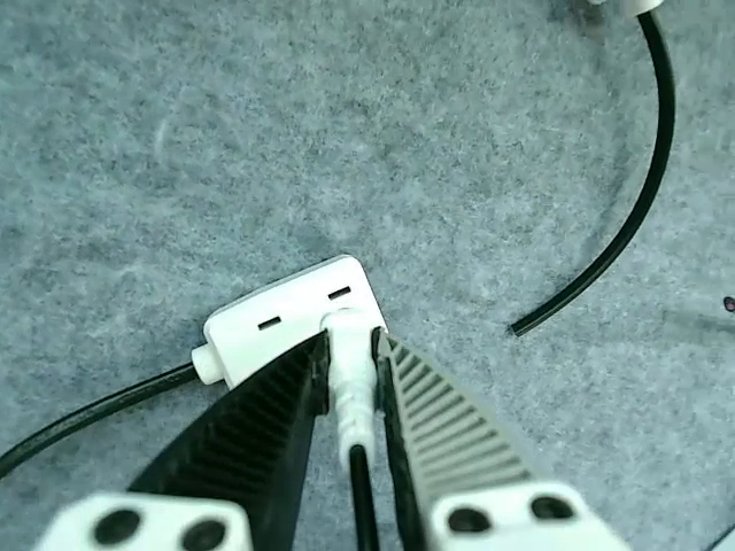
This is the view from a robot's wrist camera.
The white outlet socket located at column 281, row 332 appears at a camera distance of 157 millimetres.
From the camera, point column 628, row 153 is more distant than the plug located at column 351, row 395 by 82 millimetres.
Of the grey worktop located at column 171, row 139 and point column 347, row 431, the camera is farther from the grey worktop located at column 171, row 139.
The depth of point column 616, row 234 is 208 millimetres.
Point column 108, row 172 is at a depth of 153 millimetres.
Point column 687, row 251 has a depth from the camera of 219 millimetres.
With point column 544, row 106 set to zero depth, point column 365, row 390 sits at -67 millimetres.
